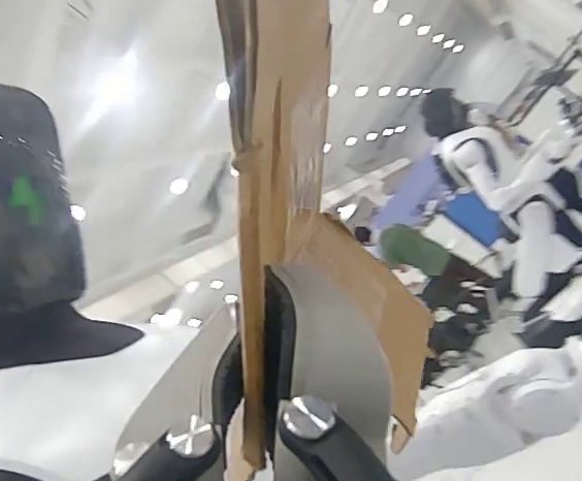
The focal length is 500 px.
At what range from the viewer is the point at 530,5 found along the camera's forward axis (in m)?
7.103

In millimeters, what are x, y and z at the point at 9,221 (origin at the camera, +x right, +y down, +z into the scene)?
(-241, -20, 412)

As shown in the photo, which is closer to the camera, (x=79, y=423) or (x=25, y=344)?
(x=79, y=423)

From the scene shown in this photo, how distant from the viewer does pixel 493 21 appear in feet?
24.665

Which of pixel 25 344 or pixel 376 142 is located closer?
pixel 25 344

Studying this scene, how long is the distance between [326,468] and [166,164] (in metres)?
6.296

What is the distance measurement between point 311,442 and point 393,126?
8.008 m

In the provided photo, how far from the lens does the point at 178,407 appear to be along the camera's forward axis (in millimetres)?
91

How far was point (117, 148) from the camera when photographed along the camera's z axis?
535.6cm

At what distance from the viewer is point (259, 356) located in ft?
0.349

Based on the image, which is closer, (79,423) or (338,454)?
(338,454)

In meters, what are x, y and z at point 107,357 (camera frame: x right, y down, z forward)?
(-0.155, 0.101, 0.415)

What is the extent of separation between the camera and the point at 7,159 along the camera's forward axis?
1.369 ft

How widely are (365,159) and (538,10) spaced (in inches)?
109.90

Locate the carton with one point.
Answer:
[275, 89]

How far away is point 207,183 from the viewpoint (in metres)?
6.963

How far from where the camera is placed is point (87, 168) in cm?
515.8

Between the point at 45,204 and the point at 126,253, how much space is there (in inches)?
248.33
